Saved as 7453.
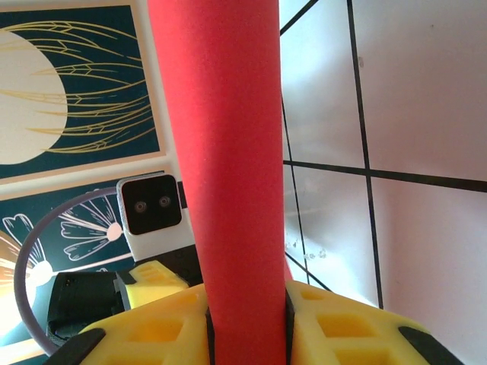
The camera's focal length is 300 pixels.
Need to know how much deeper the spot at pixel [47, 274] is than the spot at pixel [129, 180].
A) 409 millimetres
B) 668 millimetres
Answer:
A
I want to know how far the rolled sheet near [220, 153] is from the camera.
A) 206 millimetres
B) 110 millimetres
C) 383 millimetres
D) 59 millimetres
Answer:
D
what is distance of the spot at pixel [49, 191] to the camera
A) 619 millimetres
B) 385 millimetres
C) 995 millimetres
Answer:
A
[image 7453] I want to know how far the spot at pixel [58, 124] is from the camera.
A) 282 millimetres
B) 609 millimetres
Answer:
B
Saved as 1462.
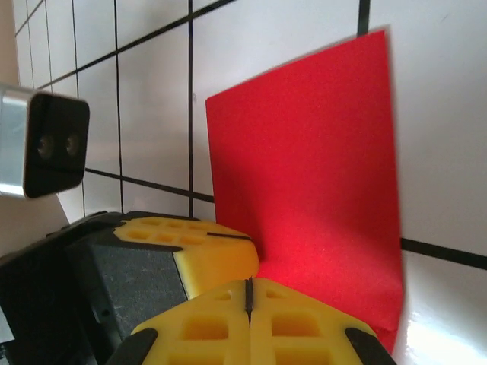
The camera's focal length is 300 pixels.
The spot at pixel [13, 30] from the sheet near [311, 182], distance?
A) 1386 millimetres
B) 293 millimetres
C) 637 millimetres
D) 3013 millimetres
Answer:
C
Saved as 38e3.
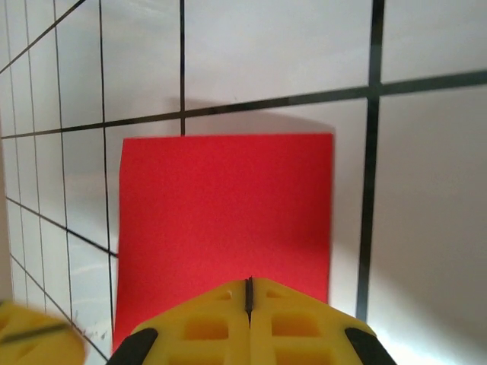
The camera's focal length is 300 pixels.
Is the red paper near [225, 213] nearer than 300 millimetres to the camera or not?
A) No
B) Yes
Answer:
B
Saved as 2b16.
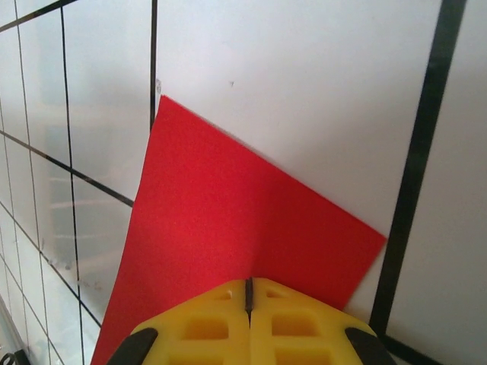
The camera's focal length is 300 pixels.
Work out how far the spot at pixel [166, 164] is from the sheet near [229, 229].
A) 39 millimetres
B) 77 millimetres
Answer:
A
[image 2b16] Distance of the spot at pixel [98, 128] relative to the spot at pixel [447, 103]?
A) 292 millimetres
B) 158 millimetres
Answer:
B
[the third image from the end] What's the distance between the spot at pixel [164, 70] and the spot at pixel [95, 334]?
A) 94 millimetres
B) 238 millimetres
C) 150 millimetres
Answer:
C
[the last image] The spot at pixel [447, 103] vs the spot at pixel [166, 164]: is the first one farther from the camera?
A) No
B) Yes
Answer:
A
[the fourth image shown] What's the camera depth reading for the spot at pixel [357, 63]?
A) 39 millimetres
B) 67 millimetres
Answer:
B
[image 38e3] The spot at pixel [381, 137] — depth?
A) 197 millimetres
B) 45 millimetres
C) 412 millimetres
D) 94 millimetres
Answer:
D
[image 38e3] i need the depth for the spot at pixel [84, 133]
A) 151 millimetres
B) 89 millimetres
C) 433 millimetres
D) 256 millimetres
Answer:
D
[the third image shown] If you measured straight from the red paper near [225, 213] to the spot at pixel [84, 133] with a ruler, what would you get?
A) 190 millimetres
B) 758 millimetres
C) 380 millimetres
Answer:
A
